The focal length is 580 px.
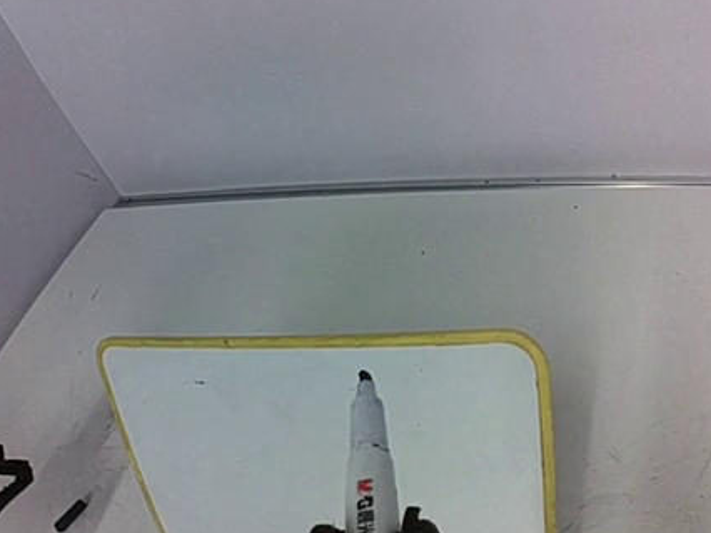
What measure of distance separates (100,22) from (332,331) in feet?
1.798

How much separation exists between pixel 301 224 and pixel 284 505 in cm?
43.3

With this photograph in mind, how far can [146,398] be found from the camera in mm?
362

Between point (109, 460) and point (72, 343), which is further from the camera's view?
point (72, 343)

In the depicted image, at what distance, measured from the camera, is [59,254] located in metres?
0.928

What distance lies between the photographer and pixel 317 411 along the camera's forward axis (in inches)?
12.18

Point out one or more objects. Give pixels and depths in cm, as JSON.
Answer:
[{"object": "board", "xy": [251, 467], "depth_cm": 34.0}, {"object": "white marker", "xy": [369, 467], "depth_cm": 10.7}]

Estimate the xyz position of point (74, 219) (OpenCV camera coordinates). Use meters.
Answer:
(-0.509, -0.083, 0.956)

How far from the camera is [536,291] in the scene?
0.519 m

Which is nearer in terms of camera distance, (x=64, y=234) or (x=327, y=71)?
(x=327, y=71)

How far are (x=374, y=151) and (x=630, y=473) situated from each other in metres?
0.491

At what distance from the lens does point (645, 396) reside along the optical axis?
1.334 ft

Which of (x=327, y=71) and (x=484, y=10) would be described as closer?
(x=484, y=10)

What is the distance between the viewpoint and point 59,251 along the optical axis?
3.044ft

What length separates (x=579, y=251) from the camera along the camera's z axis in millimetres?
532

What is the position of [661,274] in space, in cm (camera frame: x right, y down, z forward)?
(28.0, 0.8, 47.6)

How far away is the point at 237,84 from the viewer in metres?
0.717

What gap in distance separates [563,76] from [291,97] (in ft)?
1.102
